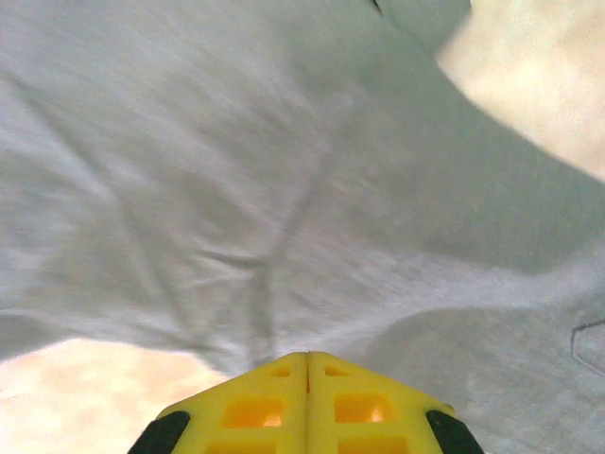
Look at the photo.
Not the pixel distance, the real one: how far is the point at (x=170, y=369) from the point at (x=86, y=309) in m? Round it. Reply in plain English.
They're about 0.05 m apart.
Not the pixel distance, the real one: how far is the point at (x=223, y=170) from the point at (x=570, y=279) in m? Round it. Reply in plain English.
They're about 0.17 m apart.
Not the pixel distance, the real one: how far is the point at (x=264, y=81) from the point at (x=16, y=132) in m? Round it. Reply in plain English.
They're about 0.11 m apart.
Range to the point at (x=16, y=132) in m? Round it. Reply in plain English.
Roughly 0.16 m.
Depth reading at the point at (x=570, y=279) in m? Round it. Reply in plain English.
Estimated at 0.17 m.
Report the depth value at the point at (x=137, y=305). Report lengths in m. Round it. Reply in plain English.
I'd estimate 0.18 m.
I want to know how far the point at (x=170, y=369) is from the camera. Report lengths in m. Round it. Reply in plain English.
Close to 0.19 m.
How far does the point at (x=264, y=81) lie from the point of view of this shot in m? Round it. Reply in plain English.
It's roughly 0.16 m from the lens.
